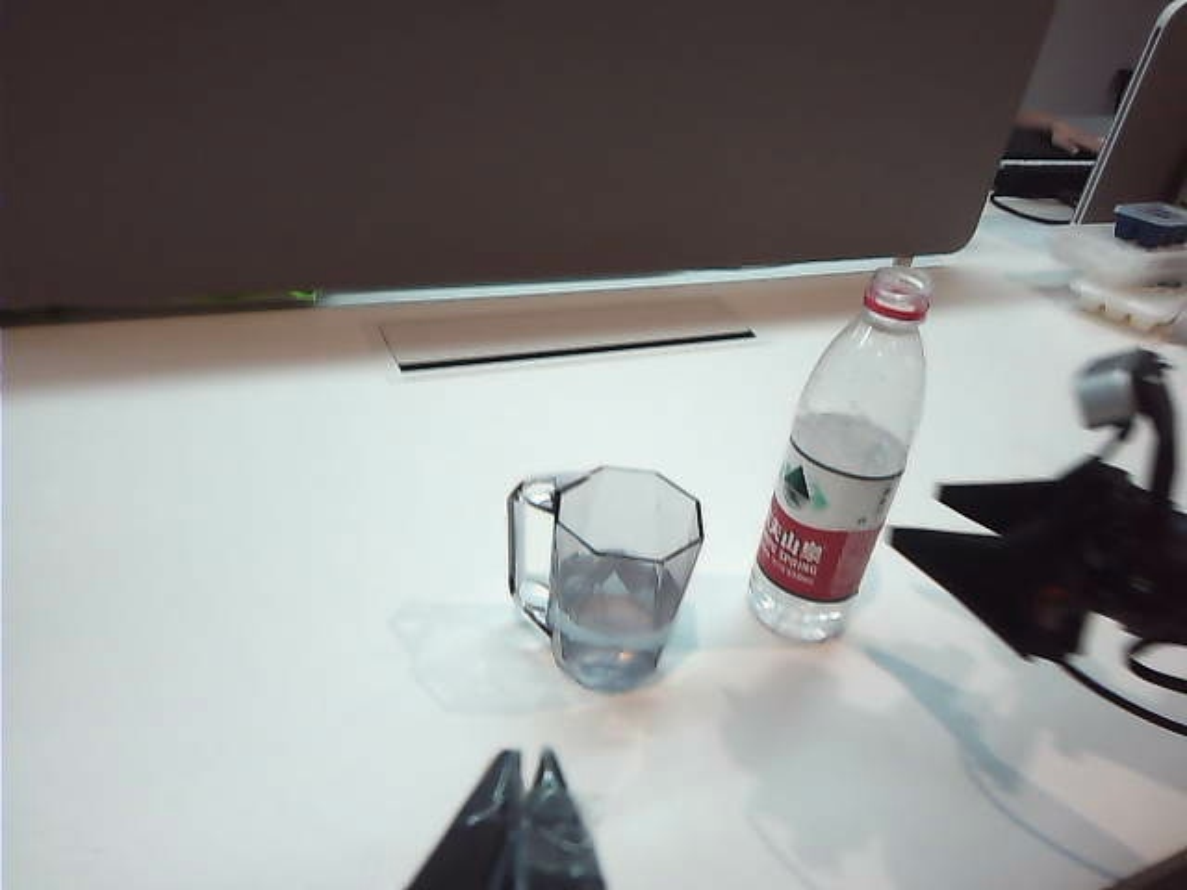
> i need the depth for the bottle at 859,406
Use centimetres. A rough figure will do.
about 45 centimetres
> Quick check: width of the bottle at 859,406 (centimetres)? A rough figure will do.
about 6 centimetres
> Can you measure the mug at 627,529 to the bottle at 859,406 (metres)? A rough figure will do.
about 0.14 metres
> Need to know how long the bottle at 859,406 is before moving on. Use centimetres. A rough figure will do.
about 23 centimetres
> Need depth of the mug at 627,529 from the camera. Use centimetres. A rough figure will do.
about 48 centimetres
